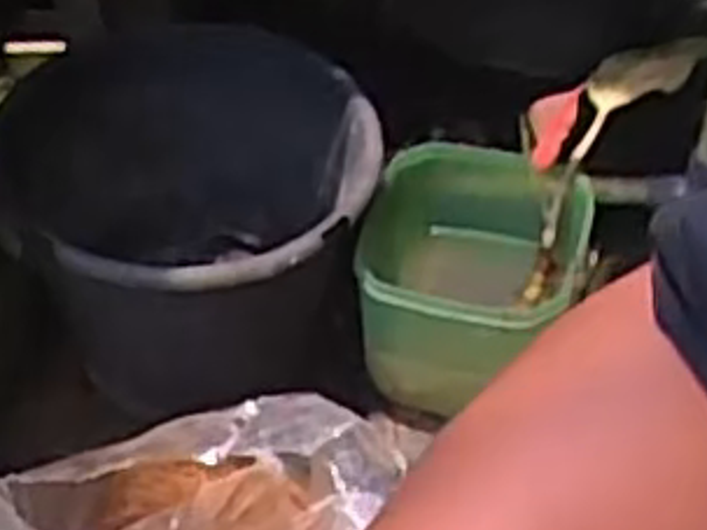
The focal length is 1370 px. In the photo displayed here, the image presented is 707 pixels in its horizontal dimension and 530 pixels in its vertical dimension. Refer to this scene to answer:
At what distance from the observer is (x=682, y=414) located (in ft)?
1.239

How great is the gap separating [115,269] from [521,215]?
34.7 cm

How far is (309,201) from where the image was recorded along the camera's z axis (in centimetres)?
110.4

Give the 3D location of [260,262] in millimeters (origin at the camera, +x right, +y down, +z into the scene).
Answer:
(-62, -2, 907)

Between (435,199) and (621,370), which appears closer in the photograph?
(621,370)

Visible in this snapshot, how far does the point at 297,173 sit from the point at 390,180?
7.3 cm

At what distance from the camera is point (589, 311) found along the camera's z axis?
421mm

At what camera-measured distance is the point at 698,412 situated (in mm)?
378

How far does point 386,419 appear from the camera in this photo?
1.073 m

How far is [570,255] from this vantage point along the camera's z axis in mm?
1077

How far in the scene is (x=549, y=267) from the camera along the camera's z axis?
1072 millimetres

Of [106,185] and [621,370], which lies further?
[106,185]

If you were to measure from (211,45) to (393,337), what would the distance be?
0.265 metres

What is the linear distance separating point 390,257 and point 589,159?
16.9 centimetres

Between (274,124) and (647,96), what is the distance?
0.919 feet

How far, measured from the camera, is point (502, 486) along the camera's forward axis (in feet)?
1.207

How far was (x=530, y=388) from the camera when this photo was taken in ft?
1.284

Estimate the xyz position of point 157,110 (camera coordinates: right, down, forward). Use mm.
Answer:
(-153, -120, 1059)

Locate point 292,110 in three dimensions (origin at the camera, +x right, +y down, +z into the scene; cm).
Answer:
(-4.6, -11.7, 103.6)
